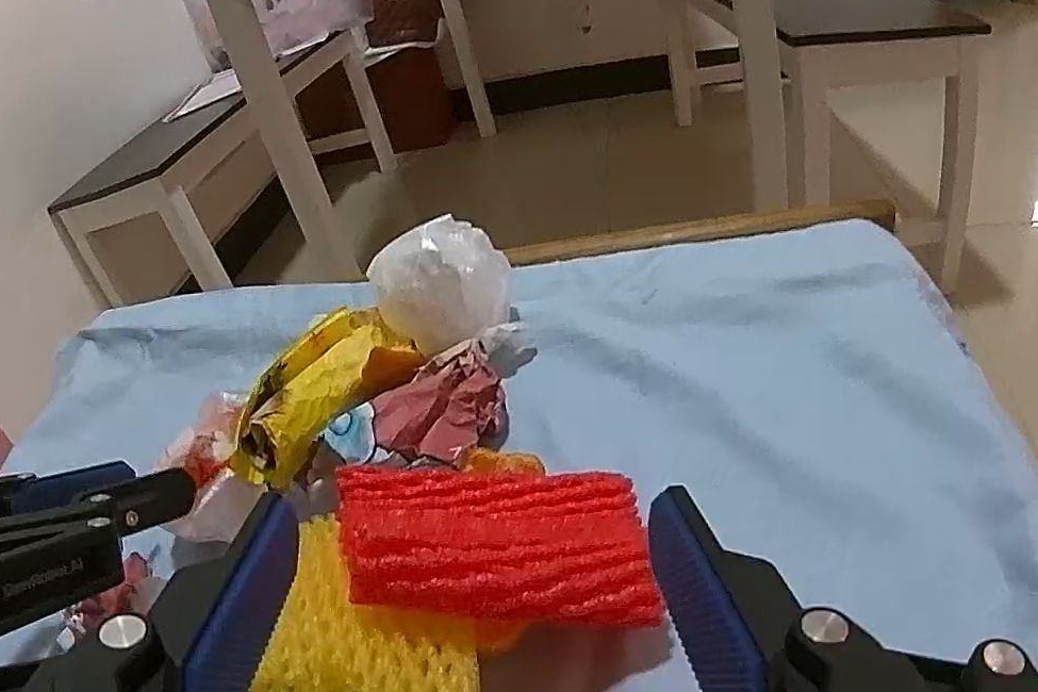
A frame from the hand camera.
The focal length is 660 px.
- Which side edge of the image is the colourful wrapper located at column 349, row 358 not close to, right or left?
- Right.
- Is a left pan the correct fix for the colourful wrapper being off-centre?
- Yes.
